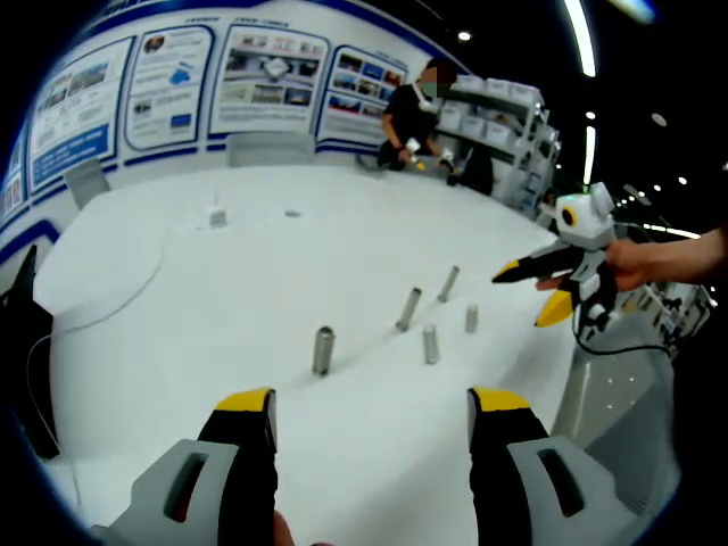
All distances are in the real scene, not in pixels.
If I drew a straight line from the spot at pixel (455, 189) to the spot at pixel (372, 403), how long would it be?
Answer: About 4.9 ft
does the camera sit more than 1.5 ft from the spot at pixel (372, 403)
Answer: No
I need to know if the spot at pixel (458, 130) is closer than 3 ft to the camera.
Answer: No
distance camera the spot at pixel (328, 240)
Answer: About 1.4 ft
I need the actual distance from the spot at pixel (458, 130) to the spot at pixel (328, 240), not the on-screen one.
Answer: About 8.8 ft
Tell me which of the spot at pixel (455, 189) and the spot at pixel (325, 158) sits nearer to the lens.
Answer: The spot at pixel (455, 189)
Estimate the distance from the camera to the spot at pixel (217, 330).
Answer: About 0.7 ft
